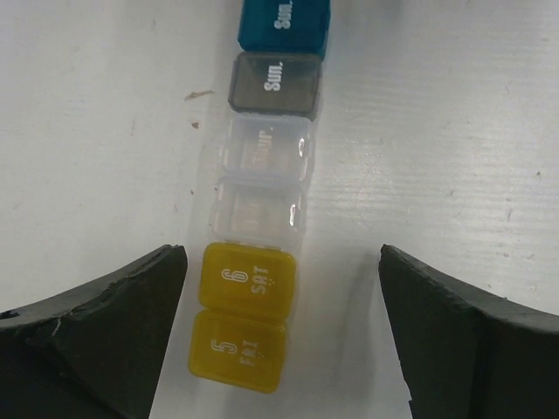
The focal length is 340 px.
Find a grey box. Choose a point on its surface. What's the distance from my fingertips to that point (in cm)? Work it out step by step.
Where the fingertips would meet: pixel (280, 254), depth ≈ 14.9 cm
Grey box: pixel (271, 83), depth ≈ 14.9 cm
Forward = object depth - fingertip depth = 14.9 - 14.9 = 0.0 cm
Right of the fingertips ≈ -0.4 cm
Down from the fingertips ≈ -7.5 cm
Straight-line distance = sqrt(forward^2 + right^2 + down^2) = sqrt(0.0^2 + (-0.4)^2 + (-7.5)^2) = 7.5 cm
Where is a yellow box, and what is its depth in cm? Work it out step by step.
Pixel: (236, 351)
Edges: (191, 342), (284, 360)
Span in the image = sqrt((284 - 191)^2 + (360 - 342)^2) = 95 px
Real span ≈ 4.0 cm
Distance from the camera = focal length * real span / span in the image = 340 * 4.0 / 95 = 14.3 cm
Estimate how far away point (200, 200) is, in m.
0.175
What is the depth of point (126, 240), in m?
0.181
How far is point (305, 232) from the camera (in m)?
0.163
